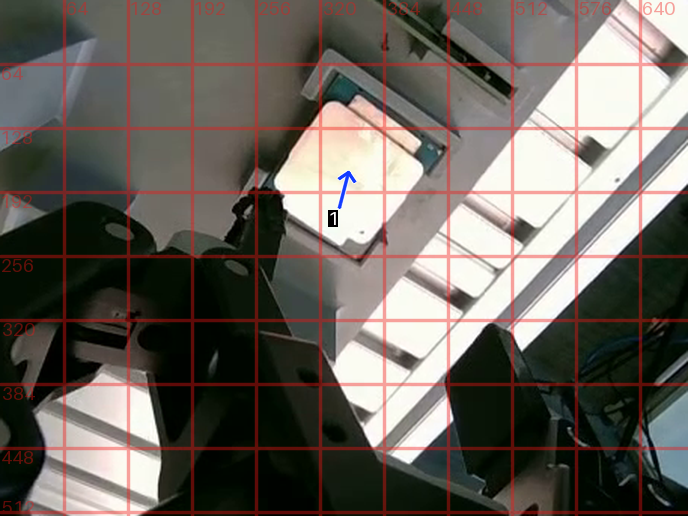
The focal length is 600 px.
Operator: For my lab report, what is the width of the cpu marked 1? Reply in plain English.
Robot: It measures about 43 mm.
